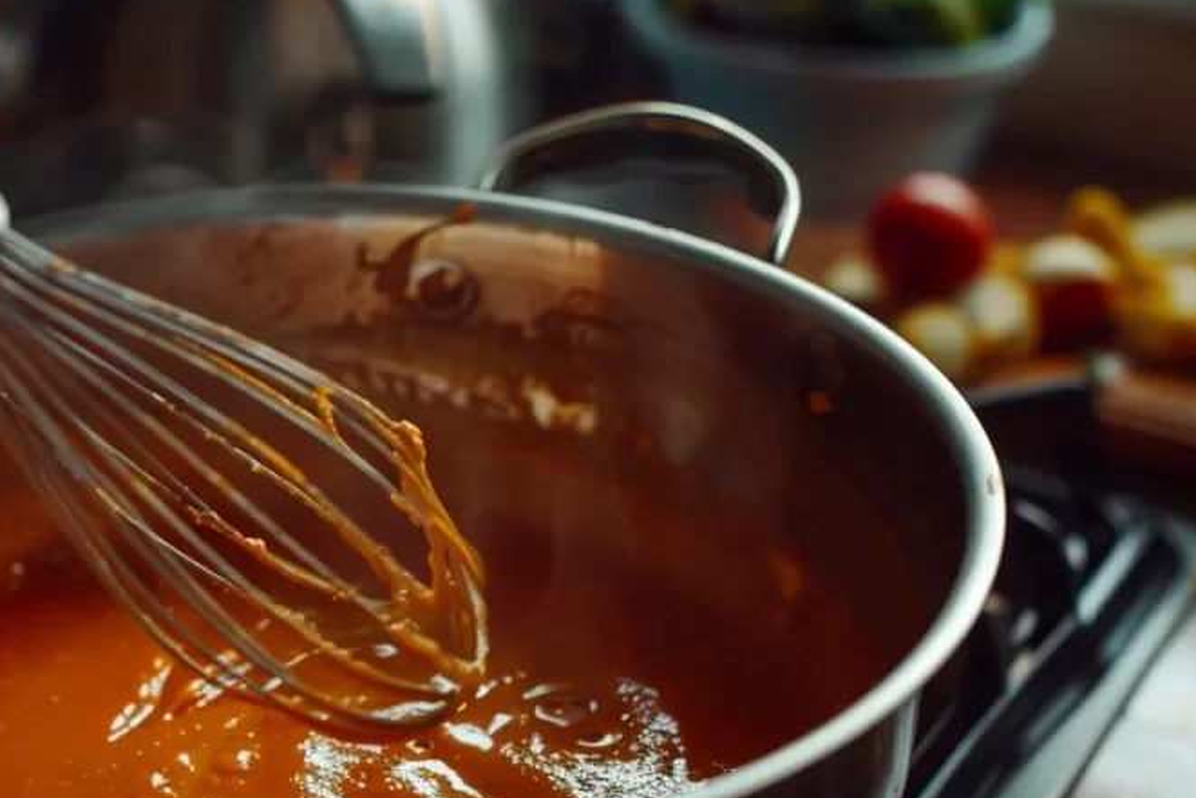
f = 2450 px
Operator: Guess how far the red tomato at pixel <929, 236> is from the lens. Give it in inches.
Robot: 30.1
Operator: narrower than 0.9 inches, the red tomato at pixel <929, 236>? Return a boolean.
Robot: false
